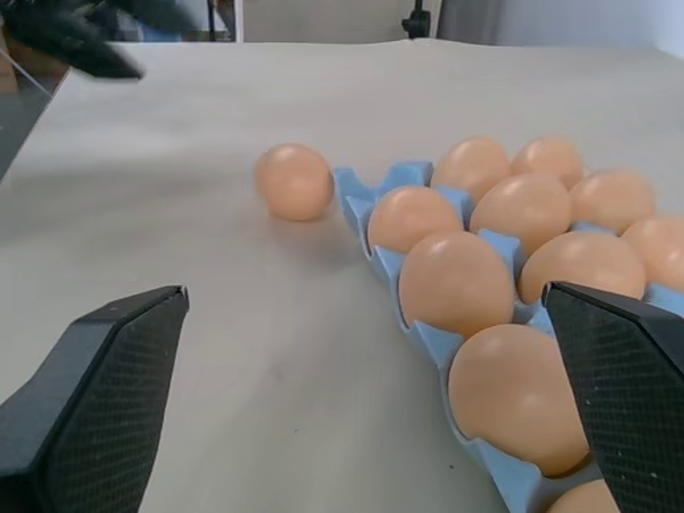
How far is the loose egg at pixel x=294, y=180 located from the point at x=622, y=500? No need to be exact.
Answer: 23 centimetres.
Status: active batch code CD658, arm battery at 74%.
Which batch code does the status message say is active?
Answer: The active batch code is CD658.
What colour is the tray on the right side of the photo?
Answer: Light blue
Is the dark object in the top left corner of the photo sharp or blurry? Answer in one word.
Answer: Blurry
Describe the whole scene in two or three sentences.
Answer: A pale tabletop holds a light blue tray filled with brown eggs on the right, with one more egg sitting on the table beside it. Two dark, textured gripper fingers reach in from the lower left and lower right edges. Another dark, blurry object is visible at the top left.
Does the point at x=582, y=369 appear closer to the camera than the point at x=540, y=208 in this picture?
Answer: Yes.
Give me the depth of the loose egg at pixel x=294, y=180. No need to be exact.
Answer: 28 centimetres.
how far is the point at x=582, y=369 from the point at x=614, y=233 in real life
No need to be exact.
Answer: 18 centimetres.
